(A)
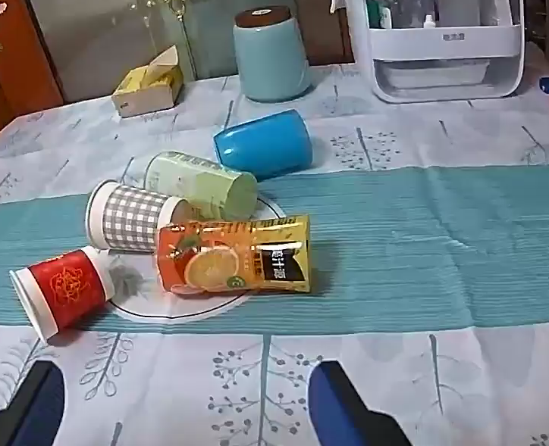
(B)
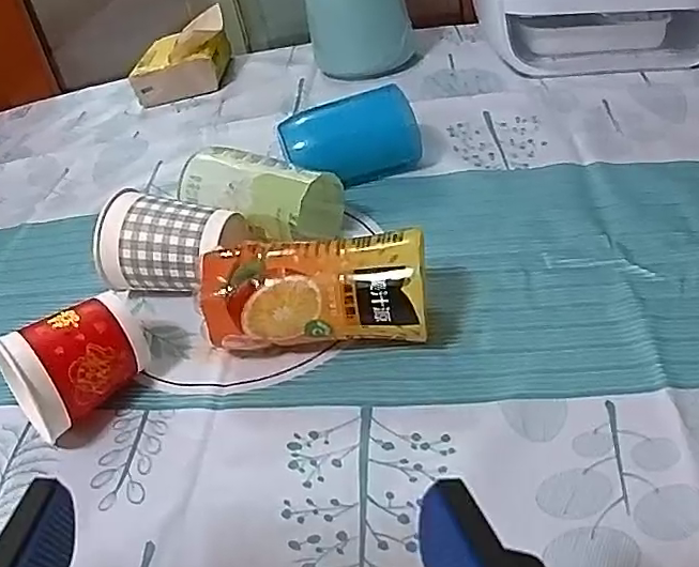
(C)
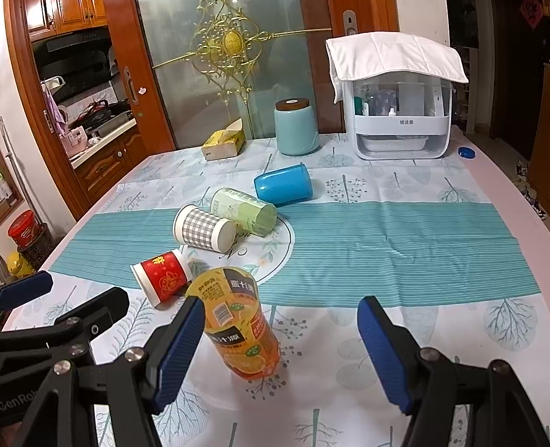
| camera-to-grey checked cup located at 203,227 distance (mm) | 410 |
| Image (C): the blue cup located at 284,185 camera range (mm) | 490 |
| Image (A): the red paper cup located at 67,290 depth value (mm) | 347 |
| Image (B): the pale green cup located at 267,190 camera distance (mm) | 429 |
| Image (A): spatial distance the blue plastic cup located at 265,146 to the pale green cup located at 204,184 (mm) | 99 |
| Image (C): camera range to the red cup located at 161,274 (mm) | 348 |
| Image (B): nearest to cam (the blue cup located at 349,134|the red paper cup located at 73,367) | red paper cup |
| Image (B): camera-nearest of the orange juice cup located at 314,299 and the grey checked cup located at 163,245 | orange juice cup |
